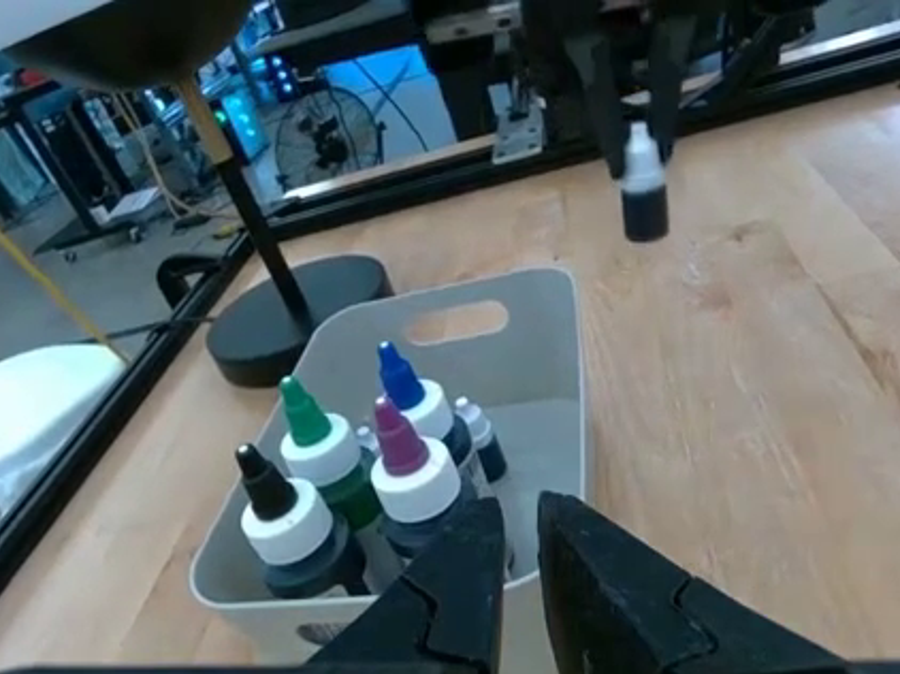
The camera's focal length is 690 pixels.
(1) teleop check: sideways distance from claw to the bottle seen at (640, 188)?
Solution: 6.7 cm to the right.
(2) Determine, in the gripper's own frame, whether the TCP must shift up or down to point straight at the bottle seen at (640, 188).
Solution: Up.
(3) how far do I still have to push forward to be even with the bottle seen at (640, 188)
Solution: 19.5 cm.
